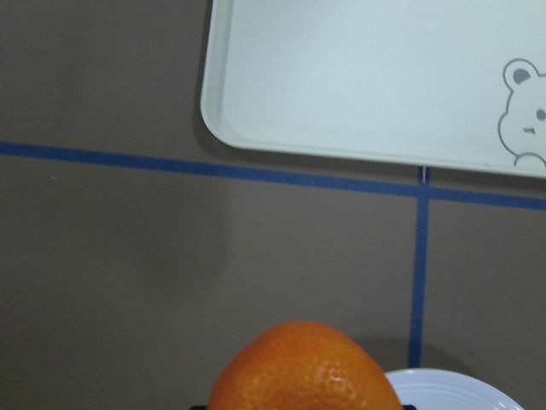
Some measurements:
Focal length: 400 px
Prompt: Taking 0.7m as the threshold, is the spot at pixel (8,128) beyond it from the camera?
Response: no

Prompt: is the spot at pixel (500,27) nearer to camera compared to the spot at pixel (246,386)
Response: no

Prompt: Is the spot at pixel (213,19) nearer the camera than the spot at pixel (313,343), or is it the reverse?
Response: the spot at pixel (313,343)

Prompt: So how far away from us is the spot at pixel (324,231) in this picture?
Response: around 0.314m

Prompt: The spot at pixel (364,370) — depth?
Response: around 0.150m

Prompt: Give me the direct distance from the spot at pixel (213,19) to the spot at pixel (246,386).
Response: around 0.282m

